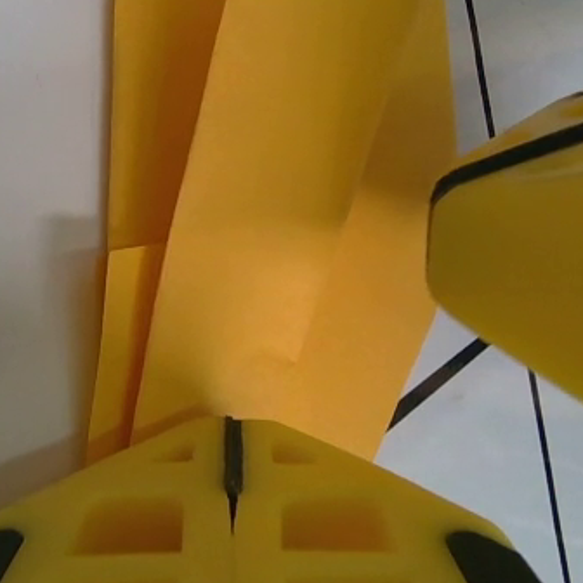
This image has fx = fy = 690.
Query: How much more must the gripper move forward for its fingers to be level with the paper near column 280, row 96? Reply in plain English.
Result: Counting only the direction the gripper points, the paper near column 280, row 96 is ahead of the jaw tips by 2.3 centimeters.
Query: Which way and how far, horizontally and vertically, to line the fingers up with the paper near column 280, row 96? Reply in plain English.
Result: Centering the claw on the paper near column 280, row 96 means moving it 0.6 centimeters right and 4.3 centimeters up.
